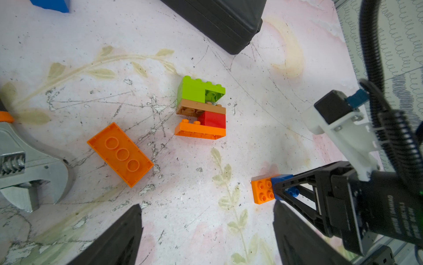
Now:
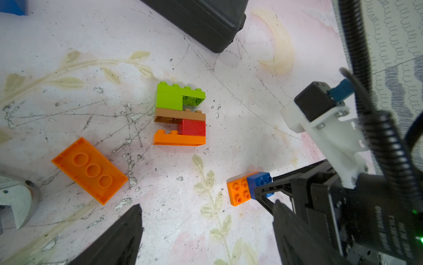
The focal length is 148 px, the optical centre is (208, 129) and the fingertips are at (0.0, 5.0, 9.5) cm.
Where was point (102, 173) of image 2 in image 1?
[131, 157]
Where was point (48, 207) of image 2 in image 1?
[80, 187]
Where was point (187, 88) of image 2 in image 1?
[209, 83]
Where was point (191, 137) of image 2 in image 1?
[212, 128]
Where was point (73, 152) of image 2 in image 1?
[105, 135]
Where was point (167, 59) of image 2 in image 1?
[188, 57]
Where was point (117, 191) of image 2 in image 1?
[143, 175]
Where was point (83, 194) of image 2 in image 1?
[111, 177]
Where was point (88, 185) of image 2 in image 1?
[118, 168]
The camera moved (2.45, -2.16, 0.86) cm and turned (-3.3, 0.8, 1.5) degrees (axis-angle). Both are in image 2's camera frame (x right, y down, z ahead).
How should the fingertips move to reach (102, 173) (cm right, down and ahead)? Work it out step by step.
In image 1: (131, 157)
Lens distortion: small
Corrected for the turn = (131, 157) rotated by (3.3, -0.8, -1.5) degrees = (130, 150)
Parallax in x = 130 − 102 = 28 px
Pixels from centre = 130 − 208 = -78 px
Depth = (focal length × move right − pixels from centre × move ahead) ÷ parallax = (148 × 2.45 − (-78) × 0.86) ÷ 28 = (362.6 − (-67.08)) ÷ 28 = 429.68 ÷ 28 = 15.3 cm
Right of the camera ≈ -10.9 cm
Down from the camera ≈ 4.3 cm
From the fingertips = (right, down, depth) − fingertips = (-10.9, 4.3, 15.3) − (0.0, 5.0, 9.5) = (-10.9, -0.7, 5.8) cm
Between the fingers? no
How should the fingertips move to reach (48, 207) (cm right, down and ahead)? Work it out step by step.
In image 1: (80, 187)
Lens distortion: small
Corrected for the turn = (80, 187) rotated by (3.3, -0.8, -1.5) degrees = (81, 181)
Parallax in x = 81 − 48 = 33 px
Pixels from centre = 81 − 208 = -127 px
Depth = (focal length × move right − pixels from centre × move ahead) ÷ parallax = (148 × 2.45 − (-127) × 0.86) ÷ 33 = (362.6 − (-109.22)) ÷ 33 = 471.82 ÷ 33 = 14.3 cm
Right of the camera ≈ -15.4 cm
Down from the camera ≈ 7.1 cm
From the fingertips = (right, down, depth) − fingertips = (-15.4, 7.1, 14.3) − (0.0, 5.0, 9.5) = (-15.4, 2.1, 4.8) cm
Between the fingers? no
